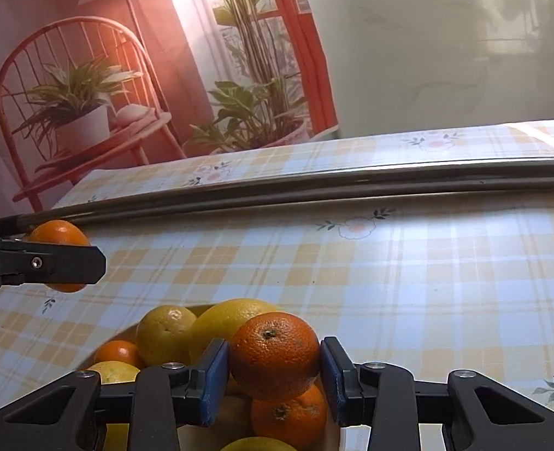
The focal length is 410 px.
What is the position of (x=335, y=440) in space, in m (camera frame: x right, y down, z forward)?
(0.027, 0.099, 0.169)

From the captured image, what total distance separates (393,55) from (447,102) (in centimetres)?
25.6

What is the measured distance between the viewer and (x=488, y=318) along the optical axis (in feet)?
0.740

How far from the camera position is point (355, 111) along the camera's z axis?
1.424 metres

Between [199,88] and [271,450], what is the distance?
1.017 metres

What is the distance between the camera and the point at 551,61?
1102 millimetres

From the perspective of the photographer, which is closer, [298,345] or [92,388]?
[92,388]

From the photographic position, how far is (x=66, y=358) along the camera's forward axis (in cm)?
30.4

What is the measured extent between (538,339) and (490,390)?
167 millimetres

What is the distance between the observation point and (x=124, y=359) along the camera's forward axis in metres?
0.238

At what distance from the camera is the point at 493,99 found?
126.4 cm

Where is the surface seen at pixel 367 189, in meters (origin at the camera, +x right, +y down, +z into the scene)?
(0.081, -0.032, 0.356)

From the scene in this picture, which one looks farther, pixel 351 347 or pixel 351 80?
pixel 351 80

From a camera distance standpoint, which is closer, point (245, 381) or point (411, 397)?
point (411, 397)

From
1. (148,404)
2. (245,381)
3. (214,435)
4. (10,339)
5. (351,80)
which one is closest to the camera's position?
(148,404)

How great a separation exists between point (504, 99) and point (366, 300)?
1.335m

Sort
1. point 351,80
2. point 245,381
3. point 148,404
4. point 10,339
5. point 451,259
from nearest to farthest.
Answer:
point 148,404 → point 245,381 → point 451,259 → point 10,339 → point 351,80

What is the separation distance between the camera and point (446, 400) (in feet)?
0.269

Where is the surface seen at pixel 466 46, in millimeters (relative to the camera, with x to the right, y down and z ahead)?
(641, -615, 1186)

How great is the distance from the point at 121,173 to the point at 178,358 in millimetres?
477

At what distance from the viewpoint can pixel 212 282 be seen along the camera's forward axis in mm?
335

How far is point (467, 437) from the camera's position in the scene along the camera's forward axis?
0.064m

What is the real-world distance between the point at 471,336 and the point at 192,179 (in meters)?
0.396
